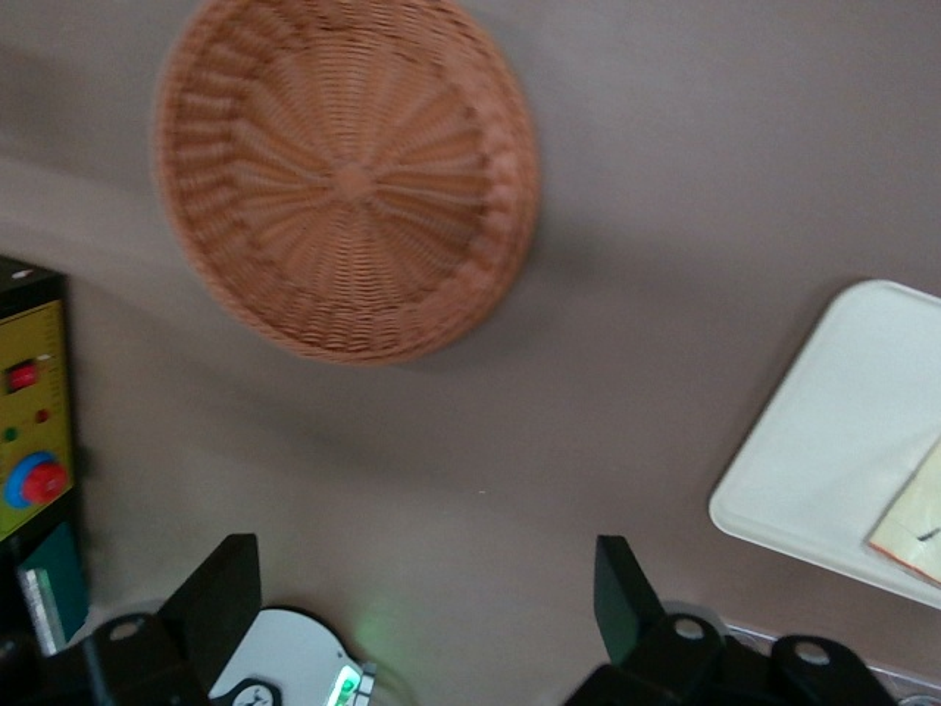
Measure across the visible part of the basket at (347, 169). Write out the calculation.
True size ~ 29.2 cm
Edge pixels: (159, 182), (537, 182)
Size in the image = 537 - 159 = 378 px
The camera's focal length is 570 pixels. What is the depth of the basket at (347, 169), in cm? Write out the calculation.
Depth = focal length * true size / size in the image = 570 * 29.2 / 378 = 44.0 cm
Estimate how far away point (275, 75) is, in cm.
44.3
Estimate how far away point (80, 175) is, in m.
0.512
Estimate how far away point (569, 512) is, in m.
0.577
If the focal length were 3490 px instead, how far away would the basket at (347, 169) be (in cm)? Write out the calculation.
Depth = focal length * true size / size in the image = 3490 * 29.2 / 378 = 269.6 cm
